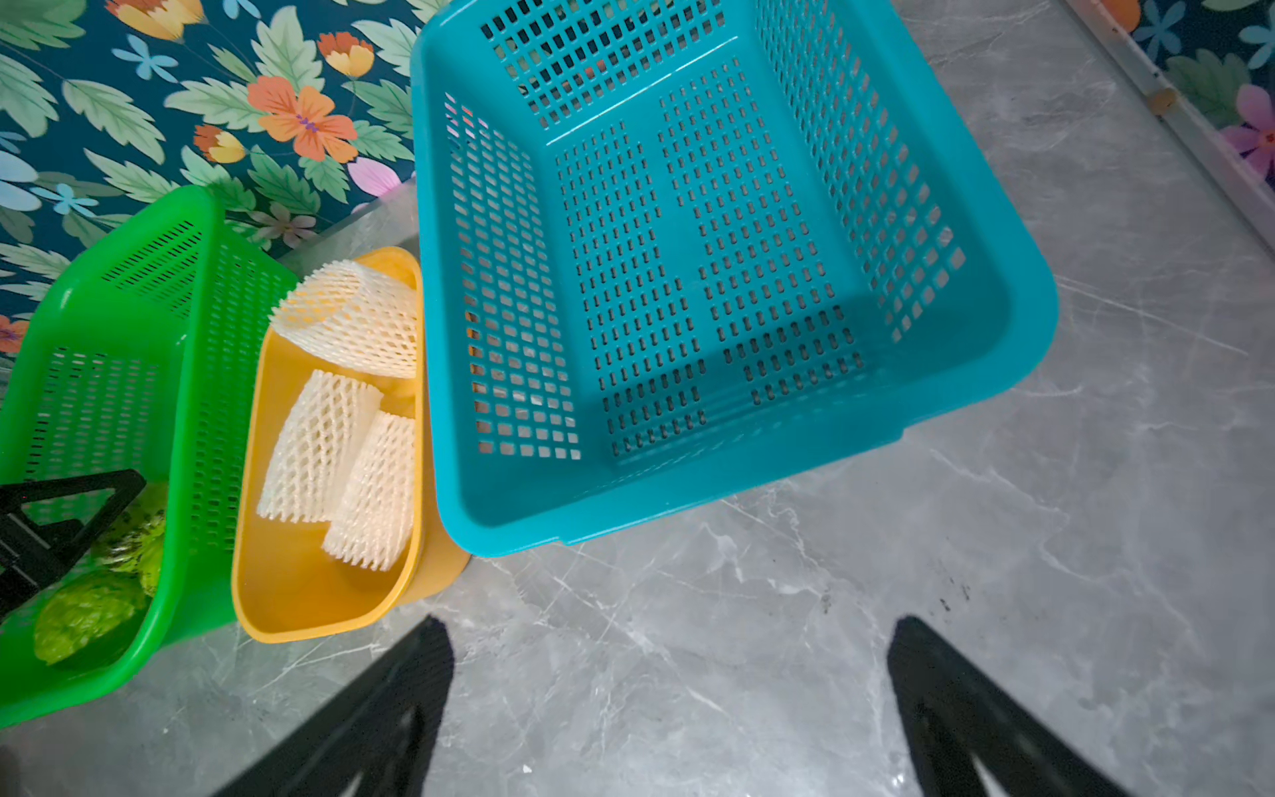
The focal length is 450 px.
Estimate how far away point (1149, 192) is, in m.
0.239
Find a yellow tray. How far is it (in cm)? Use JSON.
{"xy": [311, 608], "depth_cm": 31.5}
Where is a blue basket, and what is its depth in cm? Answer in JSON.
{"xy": [690, 275], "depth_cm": 31.5}
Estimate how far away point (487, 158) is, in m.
0.325
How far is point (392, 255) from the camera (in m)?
0.331
